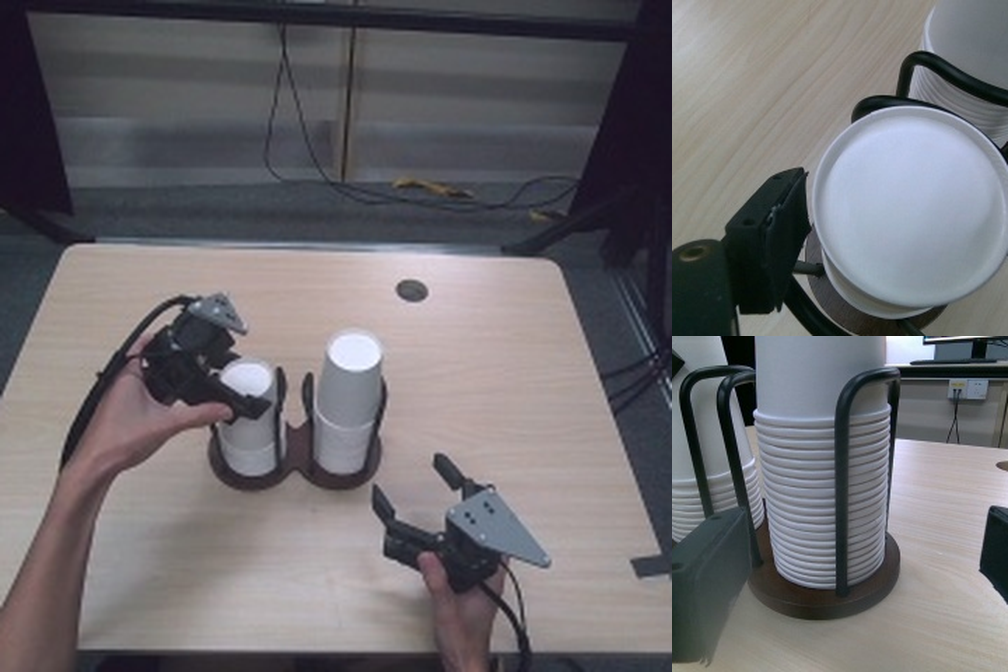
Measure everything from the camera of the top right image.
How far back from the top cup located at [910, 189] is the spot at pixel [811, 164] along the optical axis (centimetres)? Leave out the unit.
17.5
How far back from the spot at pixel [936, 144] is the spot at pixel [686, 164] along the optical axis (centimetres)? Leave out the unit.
18.1
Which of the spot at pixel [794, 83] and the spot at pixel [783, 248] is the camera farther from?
spot at pixel [794, 83]
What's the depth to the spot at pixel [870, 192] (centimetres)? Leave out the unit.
7.6
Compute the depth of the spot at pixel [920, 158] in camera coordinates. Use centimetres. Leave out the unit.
7.6
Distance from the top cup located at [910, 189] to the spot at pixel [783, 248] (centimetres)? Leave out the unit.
3.5
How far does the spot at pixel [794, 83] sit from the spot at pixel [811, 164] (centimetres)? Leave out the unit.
8.2
